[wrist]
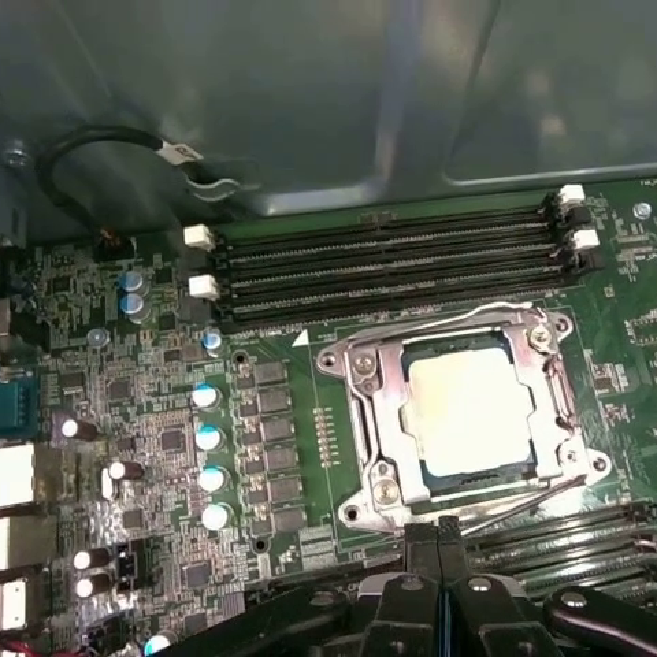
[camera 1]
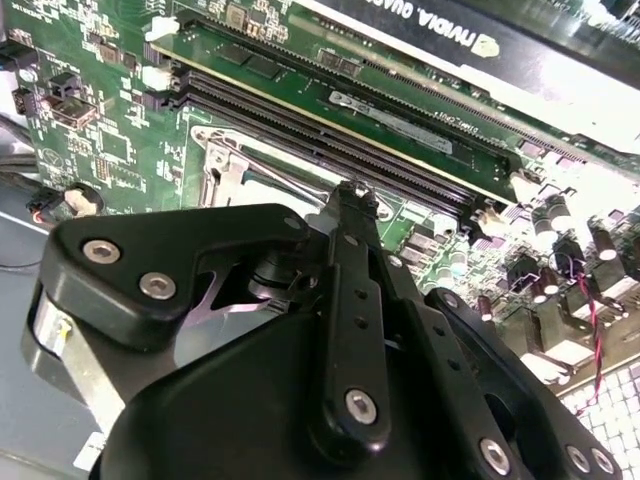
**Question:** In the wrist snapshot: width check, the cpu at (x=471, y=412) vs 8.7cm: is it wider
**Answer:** no

